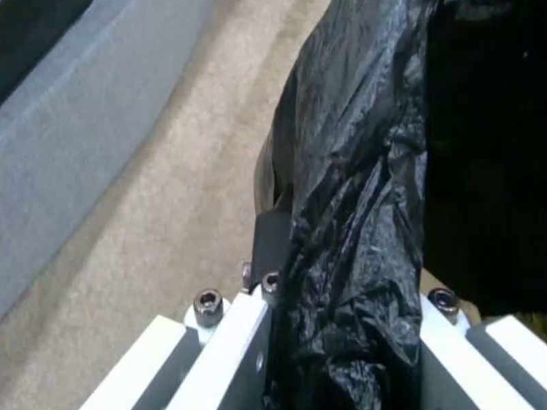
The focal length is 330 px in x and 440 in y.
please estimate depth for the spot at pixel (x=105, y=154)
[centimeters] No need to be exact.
about 48 centimeters
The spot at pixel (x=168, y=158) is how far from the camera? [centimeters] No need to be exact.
about 55 centimeters
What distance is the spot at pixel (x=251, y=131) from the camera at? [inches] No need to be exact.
about 23 inches
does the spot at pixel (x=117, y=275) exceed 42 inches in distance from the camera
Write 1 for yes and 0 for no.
0
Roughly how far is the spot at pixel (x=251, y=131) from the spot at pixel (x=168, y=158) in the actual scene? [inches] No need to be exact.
about 6 inches
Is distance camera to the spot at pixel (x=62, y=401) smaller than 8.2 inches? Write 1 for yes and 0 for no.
0
